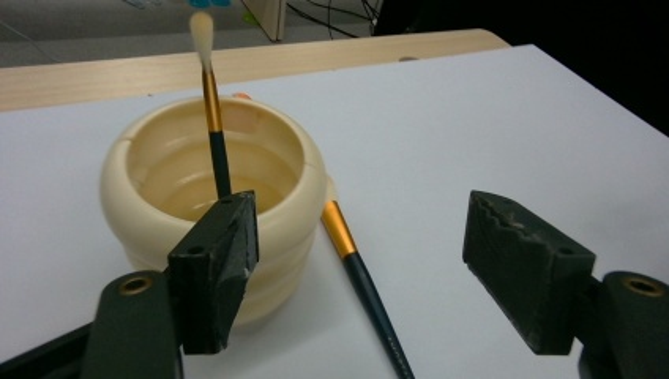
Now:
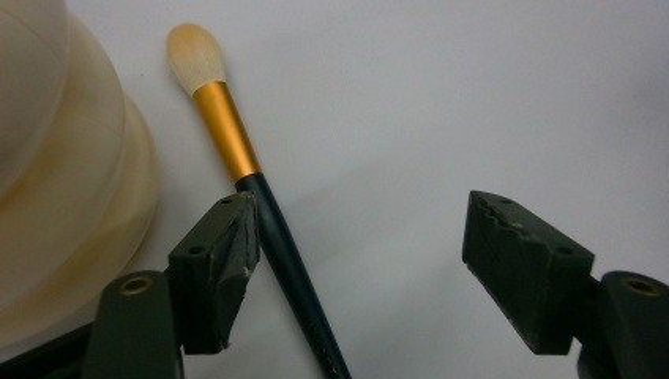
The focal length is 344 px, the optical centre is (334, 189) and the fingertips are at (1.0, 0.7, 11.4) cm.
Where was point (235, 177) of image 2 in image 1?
[341, 255]
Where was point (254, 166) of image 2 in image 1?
[353, 246]
